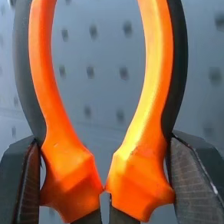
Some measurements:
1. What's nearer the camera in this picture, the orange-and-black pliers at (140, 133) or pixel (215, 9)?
orange-and-black pliers at (140, 133)
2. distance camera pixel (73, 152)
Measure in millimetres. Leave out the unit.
86
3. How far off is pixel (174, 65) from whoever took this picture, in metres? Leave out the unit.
0.088
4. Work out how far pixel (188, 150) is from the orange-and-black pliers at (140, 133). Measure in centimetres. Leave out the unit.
1.4
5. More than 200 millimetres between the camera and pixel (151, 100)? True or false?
false
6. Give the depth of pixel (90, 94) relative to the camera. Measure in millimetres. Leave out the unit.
178
